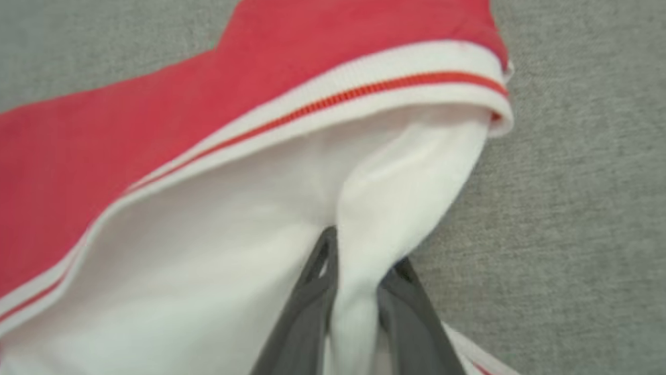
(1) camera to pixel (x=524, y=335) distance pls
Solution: 8.5 cm
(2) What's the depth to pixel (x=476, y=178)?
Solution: 9.6 cm
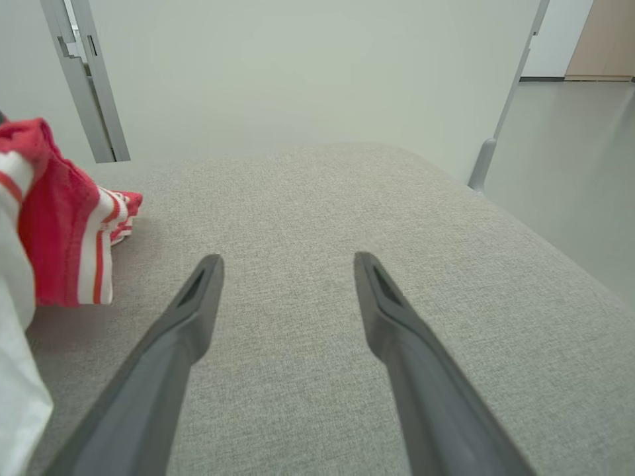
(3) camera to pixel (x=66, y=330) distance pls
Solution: 19.5 cm
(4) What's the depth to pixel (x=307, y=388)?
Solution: 19.5 cm
